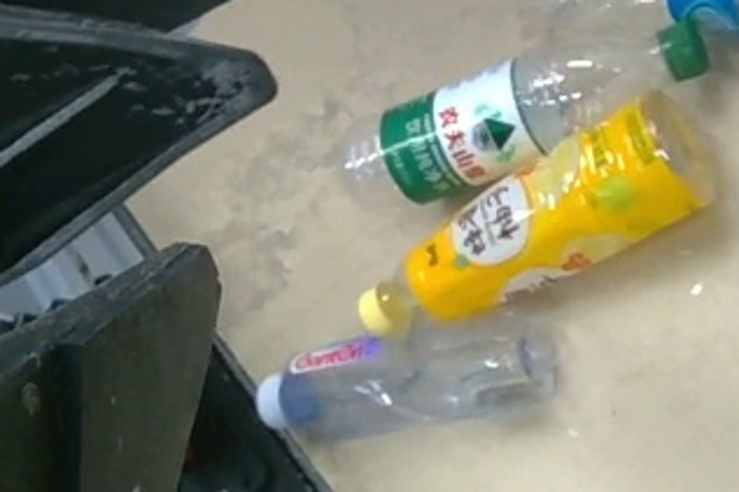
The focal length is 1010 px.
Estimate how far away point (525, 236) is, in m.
0.528
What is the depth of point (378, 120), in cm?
60.9
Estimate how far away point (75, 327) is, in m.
0.107
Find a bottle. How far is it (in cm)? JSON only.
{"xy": [462, 136], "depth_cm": 57.4}
